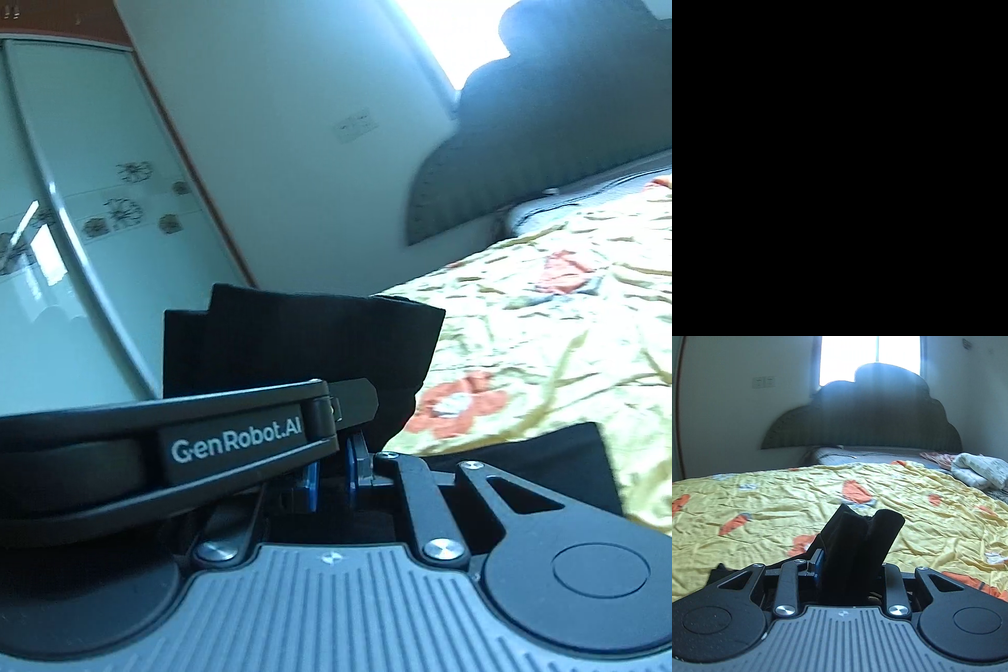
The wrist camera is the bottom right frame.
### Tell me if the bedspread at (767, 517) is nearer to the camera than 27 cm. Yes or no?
no

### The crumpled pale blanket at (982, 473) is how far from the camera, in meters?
about 0.821 m

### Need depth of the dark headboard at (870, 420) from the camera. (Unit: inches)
about 58.3 in

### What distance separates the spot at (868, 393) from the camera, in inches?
about 54.4 in

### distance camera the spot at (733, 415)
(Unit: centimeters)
about 119.8 cm

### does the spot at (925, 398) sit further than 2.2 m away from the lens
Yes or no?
no

